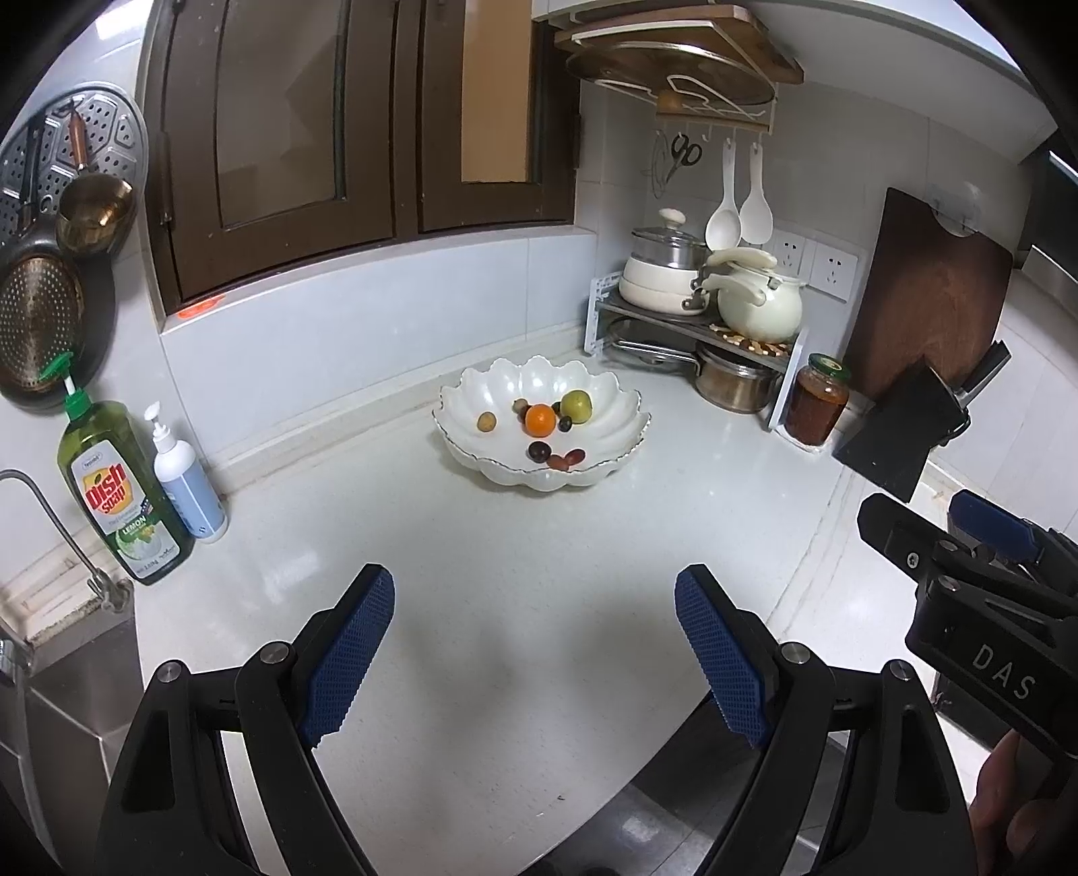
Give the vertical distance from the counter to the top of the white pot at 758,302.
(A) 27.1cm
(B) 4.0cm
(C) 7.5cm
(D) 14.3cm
(A) 27.1cm
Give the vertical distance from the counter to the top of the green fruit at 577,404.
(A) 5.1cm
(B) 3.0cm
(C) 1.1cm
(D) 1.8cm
(A) 5.1cm
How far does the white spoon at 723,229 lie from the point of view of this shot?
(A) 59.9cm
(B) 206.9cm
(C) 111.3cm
(A) 59.9cm
